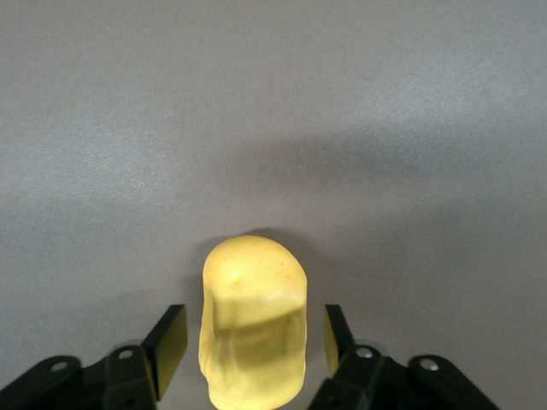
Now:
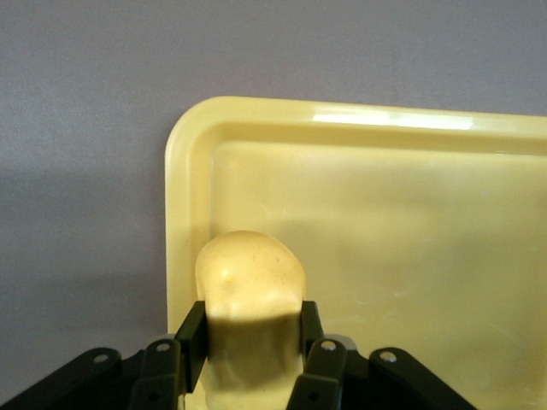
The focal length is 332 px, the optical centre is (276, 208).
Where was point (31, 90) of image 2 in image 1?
[519, 123]
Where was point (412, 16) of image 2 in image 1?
out of view
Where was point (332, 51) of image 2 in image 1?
out of view
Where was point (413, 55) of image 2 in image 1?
out of view
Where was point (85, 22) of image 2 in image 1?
out of view
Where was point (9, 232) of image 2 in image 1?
[496, 276]
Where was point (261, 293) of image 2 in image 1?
moved
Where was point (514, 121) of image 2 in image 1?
out of view
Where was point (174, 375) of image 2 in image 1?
on the gripper
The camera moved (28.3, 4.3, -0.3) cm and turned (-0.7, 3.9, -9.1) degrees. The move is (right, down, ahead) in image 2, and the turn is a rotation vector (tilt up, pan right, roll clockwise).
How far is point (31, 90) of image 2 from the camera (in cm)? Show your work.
Same point in image 1: (519, 123)
Lens distortion: small
Without the rotation = (519, 123) rotated by (0.7, -3.9, 9.1) degrees = (497, 159)
Disparity in x = 497 − 31 = 466 px
Pixels from centre = 497 − 276 = 221 px
Depth = (focal length × move right − pixels from centre × move ahead) / disparity = (332 × 28.3 − 221 × (-0.3)) / 466 = (9395.6 − (-66.3)) / 466 = 9461.9 / 466 = 20.3 cm
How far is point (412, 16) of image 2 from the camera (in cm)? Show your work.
Same point in image 1: out of view, so can't triangulate
Depth ≈ 22.0 cm
